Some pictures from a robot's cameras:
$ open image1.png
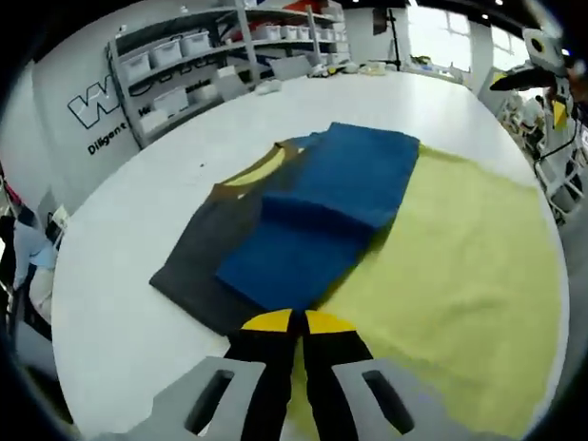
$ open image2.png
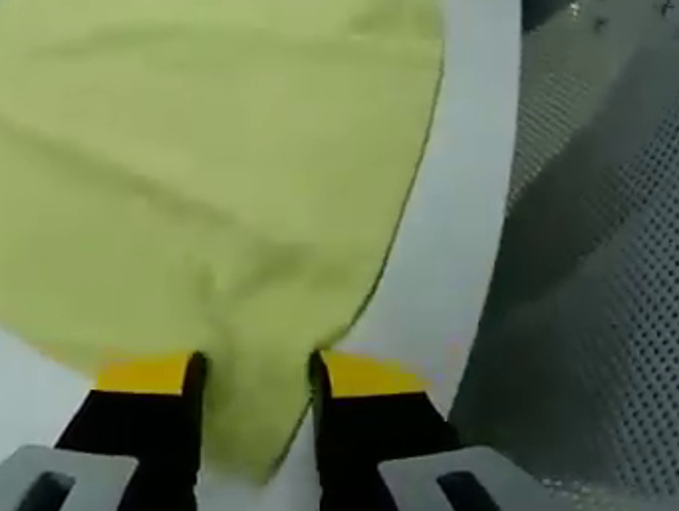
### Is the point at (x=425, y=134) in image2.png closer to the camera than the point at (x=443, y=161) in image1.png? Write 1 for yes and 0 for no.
1

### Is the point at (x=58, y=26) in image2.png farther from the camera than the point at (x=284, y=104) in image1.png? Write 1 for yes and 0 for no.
0

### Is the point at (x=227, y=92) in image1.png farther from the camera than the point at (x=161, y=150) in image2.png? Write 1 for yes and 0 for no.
1

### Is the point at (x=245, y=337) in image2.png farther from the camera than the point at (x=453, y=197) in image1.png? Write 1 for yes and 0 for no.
0

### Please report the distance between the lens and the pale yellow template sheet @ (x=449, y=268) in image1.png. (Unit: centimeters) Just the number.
12.2

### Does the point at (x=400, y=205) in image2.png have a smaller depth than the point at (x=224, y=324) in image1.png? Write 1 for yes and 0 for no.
0

